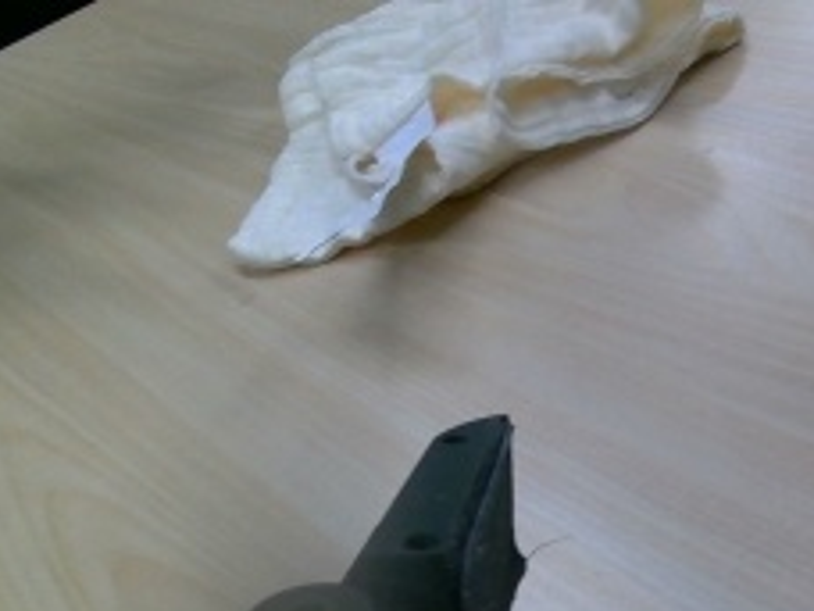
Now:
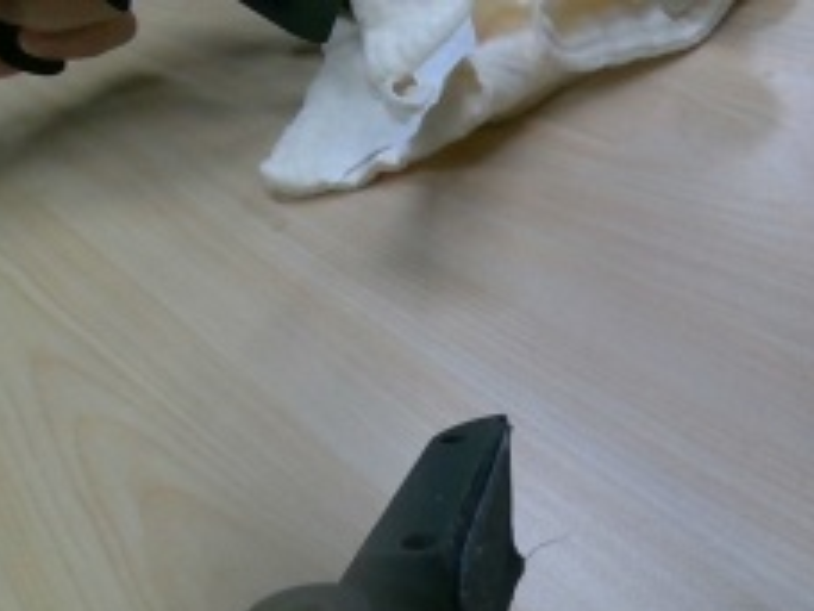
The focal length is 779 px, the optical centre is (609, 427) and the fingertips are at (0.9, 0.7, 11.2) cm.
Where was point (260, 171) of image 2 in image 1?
[228, 247]
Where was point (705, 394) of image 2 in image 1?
[655, 453]
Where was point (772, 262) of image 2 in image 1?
[715, 327]
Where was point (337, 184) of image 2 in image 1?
[303, 259]
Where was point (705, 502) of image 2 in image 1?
[657, 554]
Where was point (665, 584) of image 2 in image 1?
out of view
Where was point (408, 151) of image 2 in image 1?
[372, 227]
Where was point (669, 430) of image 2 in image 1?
[622, 488]
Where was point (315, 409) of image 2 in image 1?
[285, 476]
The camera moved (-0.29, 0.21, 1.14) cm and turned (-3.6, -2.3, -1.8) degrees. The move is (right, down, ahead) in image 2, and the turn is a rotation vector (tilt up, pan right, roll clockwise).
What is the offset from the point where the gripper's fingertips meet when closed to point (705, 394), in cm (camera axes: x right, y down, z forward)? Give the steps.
Same point in image 1: (655, 453)
Lens distortion: small
Corrected for the turn = (655, 453) rotated by (3.6, 2.3, 1.8) degrees = (686, 406)
Disparity in x = 686 − 705 = -19 px
Pixels from centre = 686 − 609 = 77 px
Depth = (focal length × move right − pixels from centre × move ahead) ÷ disparity = (779 × (-0.29) − 77 × 1.14) ÷ (-19) = (-225.91 − 87.78) ÷ (-19) = -313.69 ÷ (-19) = 16.5 cm
Right of the camera = (x − centre x) × depth ÷ focal length = (705 − 609) × 16.5 ÷ 779 = 2.0 cm
Down from the camera = (y − centre y) × depth ÷ focal length = (394 − 427) × 16.5 ÷ 779 = -0.7 cm
Offset = (right, down, depth) − fingertips = (2.0, -0.7, 16.5) − (0.9, 0.7, 11.2) = (1.1, -1.4, 5.3) cm
Is that point where the fingertips would close? no
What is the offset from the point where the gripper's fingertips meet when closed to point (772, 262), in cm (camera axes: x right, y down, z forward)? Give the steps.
Same point in image 1: (715, 327)
Lens distortion: small
Corrected for the turn = (715, 327) rotated by (3.6, 2.3, 1.8) degrees = (752, 280)
Disparity in x = 752 − 772 = -20 px
Pixels from centre = 752 − 609 = 143 px
Depth = (focal length × move right − pixels from centre × move ahead) ÷ disparity = (779 × (-0.29) − 143 × 1.14) ÷ (-20) = (-225.91 − 163.02) ÷ (-20) = -388.93 ÷ (-20) = 19.4 cm
Right of the camera = (x − centre x) × depth ÷ focal length = (772 − 609) × 19.4 ÷ 779 = 4.1 cm
Down from the camera = (y − centre y) × depth ÷ focal length = (262 − 427) × 19.4 ÷ 779 = -4.1 cm
Offset = (right, down, depth) − fingertips = (4.1, -4.1, 19.4) − (0.9, 0.7, 11.2) = (3.2, -4.8, 8.2) cm
Is that point where the fingertips would close? no
